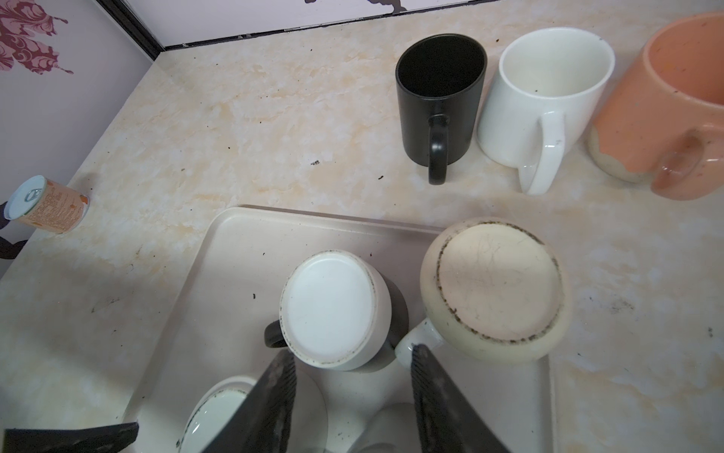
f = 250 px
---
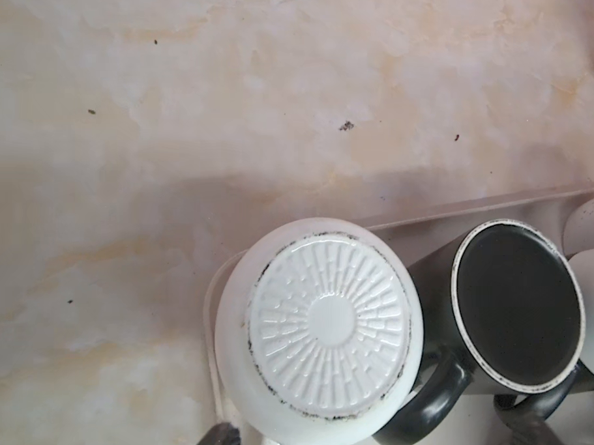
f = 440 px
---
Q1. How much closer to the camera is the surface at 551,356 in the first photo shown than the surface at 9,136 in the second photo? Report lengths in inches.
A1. 3.2

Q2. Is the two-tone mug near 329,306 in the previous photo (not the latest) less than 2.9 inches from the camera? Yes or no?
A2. no

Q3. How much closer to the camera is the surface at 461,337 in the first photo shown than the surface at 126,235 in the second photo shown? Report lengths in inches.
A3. 5.2

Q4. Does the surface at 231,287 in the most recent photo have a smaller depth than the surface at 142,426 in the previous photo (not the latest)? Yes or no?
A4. yes

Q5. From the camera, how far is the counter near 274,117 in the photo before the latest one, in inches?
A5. 16.4

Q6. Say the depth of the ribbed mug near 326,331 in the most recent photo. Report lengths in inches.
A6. 7.5

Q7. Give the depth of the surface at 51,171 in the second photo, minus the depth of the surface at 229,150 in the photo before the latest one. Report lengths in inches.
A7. -5.2

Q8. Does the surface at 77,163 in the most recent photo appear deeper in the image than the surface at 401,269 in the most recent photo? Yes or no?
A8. yes

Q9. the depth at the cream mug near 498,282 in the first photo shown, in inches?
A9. 5.8

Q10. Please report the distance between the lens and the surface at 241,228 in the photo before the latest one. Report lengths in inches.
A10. 13.3

